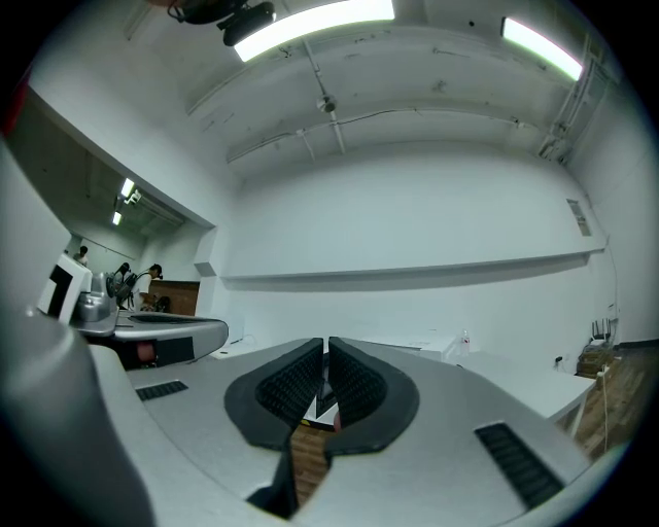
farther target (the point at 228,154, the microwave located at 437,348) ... The point at 228,154
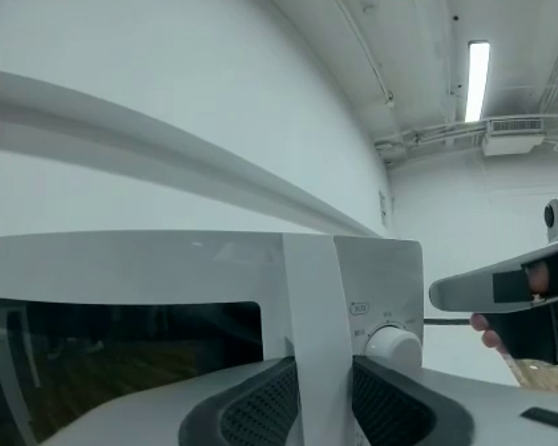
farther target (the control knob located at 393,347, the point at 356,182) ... The point at 356,182
